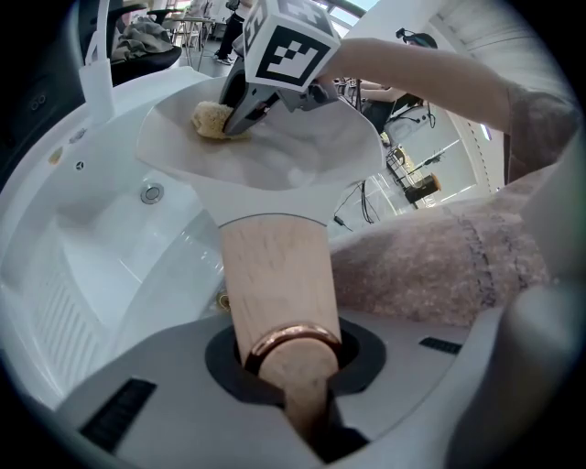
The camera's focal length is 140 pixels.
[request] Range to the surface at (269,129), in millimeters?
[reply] 242 millimeters
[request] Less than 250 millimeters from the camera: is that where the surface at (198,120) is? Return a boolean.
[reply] true
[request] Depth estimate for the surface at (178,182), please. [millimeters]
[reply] 286 millimeters
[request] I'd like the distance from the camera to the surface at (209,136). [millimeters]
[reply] 165 millimeters
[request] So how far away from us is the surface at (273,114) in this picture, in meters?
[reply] 0.233 meters
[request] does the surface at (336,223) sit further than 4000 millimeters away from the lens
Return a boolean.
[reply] false
